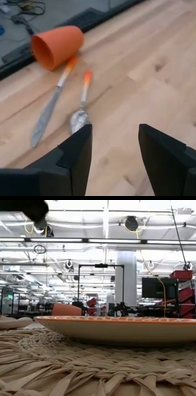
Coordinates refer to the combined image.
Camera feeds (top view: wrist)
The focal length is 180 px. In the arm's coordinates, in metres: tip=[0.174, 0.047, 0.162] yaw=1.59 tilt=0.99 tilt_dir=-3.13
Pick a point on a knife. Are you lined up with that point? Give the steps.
Knife: at (51, 105)
Spot straight below the gripper: (105, 190)
Gap right in the image: about -0.102 m
Gap up in the image: about 0.150 m
Image right, in the arm's axes = (cos(yaw), sin(yaw)) = (cos(1.59), sin(1.59)) = (-0.019, 1.000)
Image up, in the arm's axes = (-sin(yaw), cos(yaw)) = (-1.000, -0.019)
Move = gap right * image right + gap up * image up = -0.102 * (-0.019, 1.000) + 0.150 * (-1.000, -0.019) = (-0.148, -0.105) m
Target = tip + move = (0.174, 0.047) + (-0.148, -0.105) = (0.026, -0.058) m
Distance to move = sqrt((-0.148)^2 + (-0.105)^2) = 0.181 m
Lined up (within 0.02 m)? 0.181 >= 0.02, so no
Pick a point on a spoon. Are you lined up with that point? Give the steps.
Spoon: at (81, 108)
Spot straight below the gripper: (105, 190)
Gap right in the image: about -0.043 m
Gap up in the image: about 0.144 m
Image right, in the arm's axes = (cos(yaw), sin(yaw)) = (cos(1.59), sin(1.59)) = (-0.019, 1.000)
Image up, in the arm's axes = (-sin(yaw), cos(yaw)) = (-1.000, -0.019)
Move = gap right * image right + gap up * image up = -0.043 * (-0.019, 1.000) + 0.144 * (-1.000, -0.019) = (-0.143, -0.046) m
Target = tip + move = (0.174, 0.047) + (-0.143, -0.046) = (0.031, 0.001) m
Distance to move = sqrt((-0.143)^2 + (-0.046)^2) = 0.150 m
Lined up (within 0.02 m)? 0.150 >= 0.02, so no
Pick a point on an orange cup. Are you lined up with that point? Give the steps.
Orange cup: at (56, 47)
Spot straight below the gripper: (105, 190)
Gap right in the image: about -0.097 m
Gap up in the image: about 0.256 m
Image right, in the arm's axes = (cos(yaw), sin(yaw)) = (cos(1.59), sin(1.59)) = (-0.019, 1.000)
Image up, in the arm's axes = (-sin(yaw), cos(yaw)) = (-1.000, -0.019)
Move = gap right * image right + gap up * image up = -0.097 * (-0.019, 1.000) + 0.256 * (-1.000, -0.019) = (-0.254, -0.102) m
Target = tip + move = (0.174, 0.047) + (-0.254, -0.102) = (-0.080, -0.055) m
Distance to move = sqrt((-0.254)^2 + (-0.102)^2) = 0.274 m
Lined up (within 0.02 m)? 0.274 >= 0.02, so no
